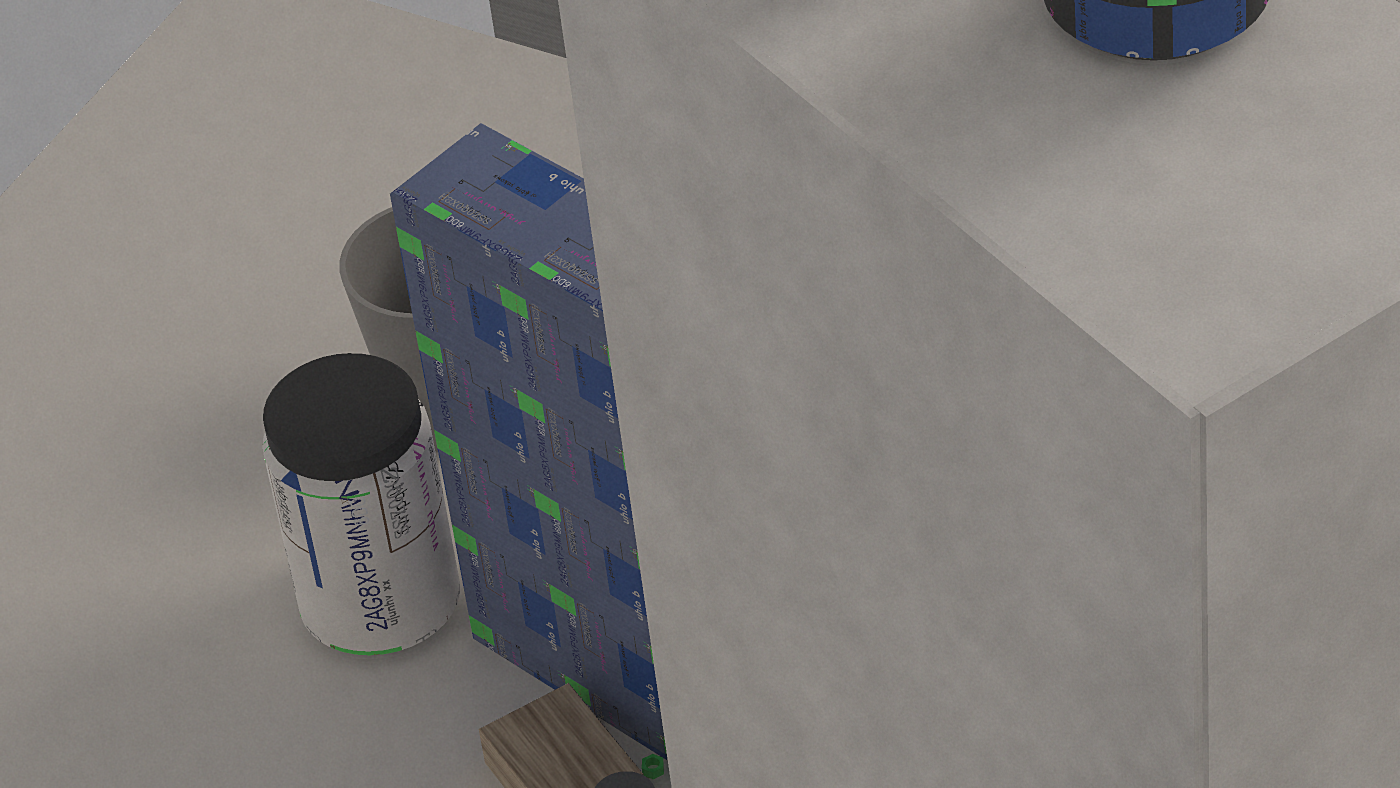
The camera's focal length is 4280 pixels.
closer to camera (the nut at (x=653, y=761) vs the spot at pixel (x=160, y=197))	The nut at (x=653, y=761)
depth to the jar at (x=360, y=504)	6.3 ft
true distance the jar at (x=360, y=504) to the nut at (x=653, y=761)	0.6 ft
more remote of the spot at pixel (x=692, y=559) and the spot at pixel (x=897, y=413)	The spot at pixel (x=692, y=559)
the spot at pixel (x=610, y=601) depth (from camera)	6.1 ft
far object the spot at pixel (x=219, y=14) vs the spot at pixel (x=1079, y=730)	The spot at pixel (x=219, y=14)
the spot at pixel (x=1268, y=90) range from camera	4.4 ft
